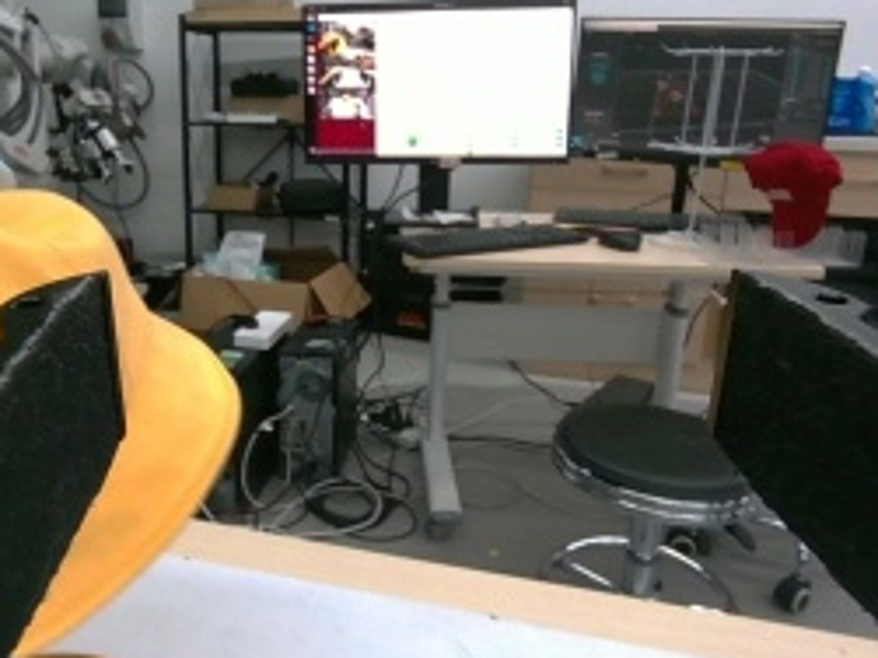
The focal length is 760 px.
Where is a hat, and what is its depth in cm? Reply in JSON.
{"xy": [792, 169], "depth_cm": 144.8}
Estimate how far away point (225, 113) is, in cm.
344.6
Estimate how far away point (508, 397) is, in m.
2.547
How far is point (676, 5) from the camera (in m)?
2.893
